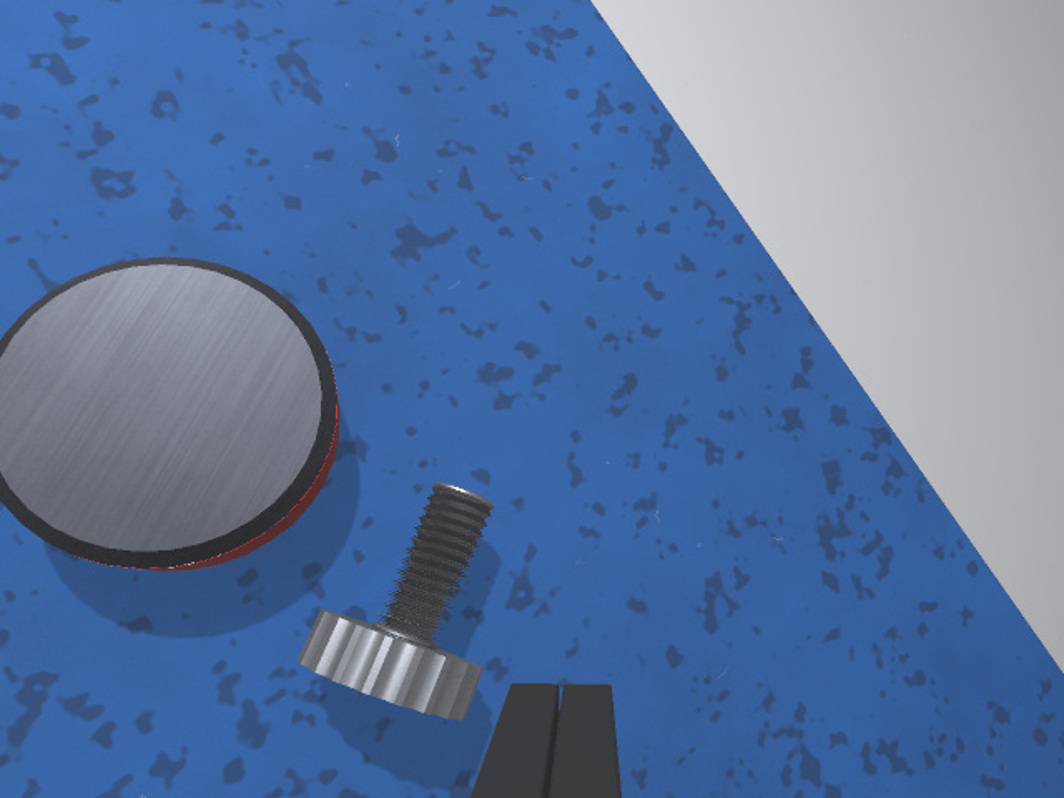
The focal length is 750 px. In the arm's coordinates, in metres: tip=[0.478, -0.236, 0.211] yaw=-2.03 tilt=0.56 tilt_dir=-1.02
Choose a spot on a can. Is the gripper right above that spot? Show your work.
Can: pixel (158, 414)
Going straight down, the gripper lands at: (472, 676)
Gap right in the image ≈ -0.090 m
Gap up in the image ≈ 0.069 m
Image right, in the arm's axes = (cos(yaw), sin(yaw)) = (cos(-2.03), sin(-2.03)) = (-0.443, -0.896)
Image up, in the arm's axes = (-sin(yaw), cos(yaw)) = (0.896, -0.443)
Move = gap right × image right + gap up × image up = -0.090 × (-0.443, -0.896) + 0.069 × (0.896, -0.443) = (0.102, 0.050) m
Goal = tip + move = (0.478, -0.236) + (0.102, 0.050) = (0.580, -0.186) m
Length of the move = √(0.102² + 0.050²) = 0.114 m
Lined up (within 0.02 m)? 0.114 ≥ 0.02, so no
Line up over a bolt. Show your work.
Bolt: pixel (411, 619)
Going straight down, the gripper lands at: (472, 676)
Gap right in the image ≈ -0.021 m
Gap up in the image ≈ 0.018 m
Image right, in the arm's axes = (cos(yaw), sin(yaw)) = (cos(-2.03), sin(-2.03)) = (-0.443, -0.896)
Image up, in the arm's axes = (-sin(yaw), cos(yaw)) = (0.896, -0.443)
Move = gap right × image right + gap up × image up = -0.021 × (-0.443, -0.896) + 0.018 × (0.896, -0.443) = (0.025, 0.011) m
Goal = tip + move = (0.478, -0.236) + (0.025, 0.011) = (0.503, -0.225) m
Length of the move = √(0.025² + 0.011²) = 0.027 m
Lined up before the move (within 0.02 m)? 0.027 ≥ 0.02, so no
